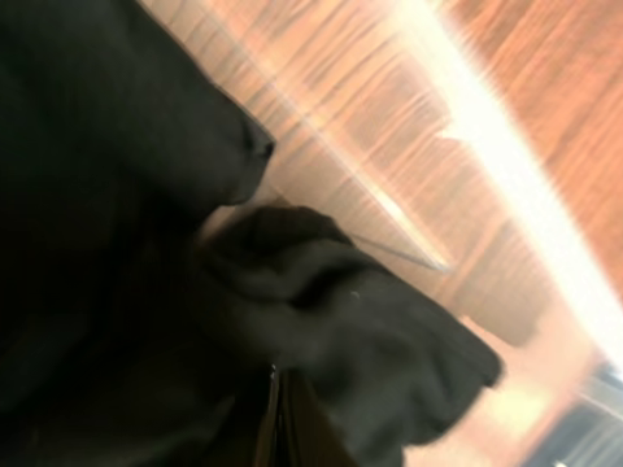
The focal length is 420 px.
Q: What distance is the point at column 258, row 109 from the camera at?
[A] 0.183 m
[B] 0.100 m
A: [A] 0.183 m
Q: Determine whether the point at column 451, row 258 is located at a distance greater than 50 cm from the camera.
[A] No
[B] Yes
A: [A] No
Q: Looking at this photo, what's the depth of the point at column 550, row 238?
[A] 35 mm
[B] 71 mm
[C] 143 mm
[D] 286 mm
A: [D] 286 mm
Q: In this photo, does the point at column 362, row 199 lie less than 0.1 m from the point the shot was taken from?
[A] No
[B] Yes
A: [A] No
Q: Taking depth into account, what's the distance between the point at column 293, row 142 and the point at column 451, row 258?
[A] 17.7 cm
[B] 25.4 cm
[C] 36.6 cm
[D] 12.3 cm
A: [D] 12.3 cm
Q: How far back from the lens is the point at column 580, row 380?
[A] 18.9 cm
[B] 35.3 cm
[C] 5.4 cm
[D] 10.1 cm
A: [B] 35.3 cm
